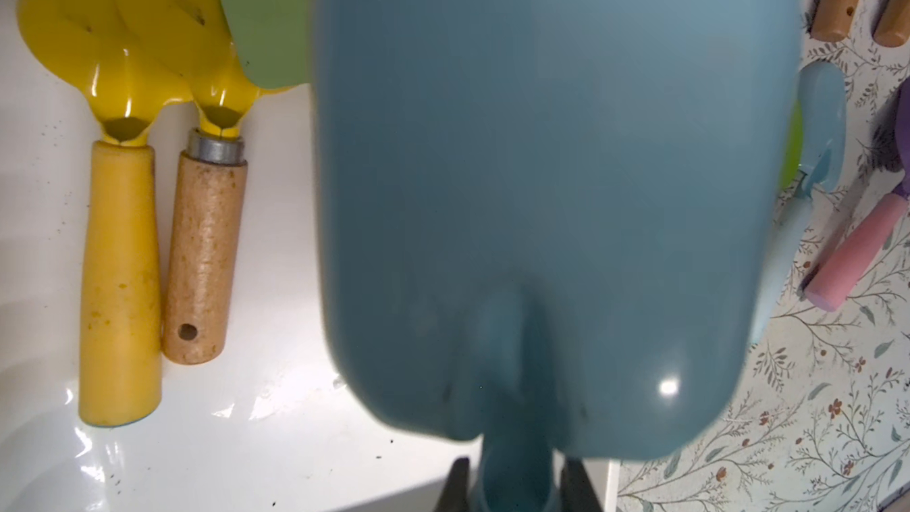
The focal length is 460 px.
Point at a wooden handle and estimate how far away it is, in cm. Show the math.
Location: (206, 240)
Opposite edges: (189, 363), (213, 164)
Size in the image = √((213 - 189)² + (363 - 164)²) = 200 px
Real size ≈ 7.5 cm
Depth = focal length · real size / size in the image = 460 · 7.5 / 200 = 17.2 cm
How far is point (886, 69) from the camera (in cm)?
36.9
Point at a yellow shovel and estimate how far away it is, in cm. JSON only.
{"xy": [118, 240], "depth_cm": 15.5}
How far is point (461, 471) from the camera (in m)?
0.08
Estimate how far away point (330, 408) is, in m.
0.22
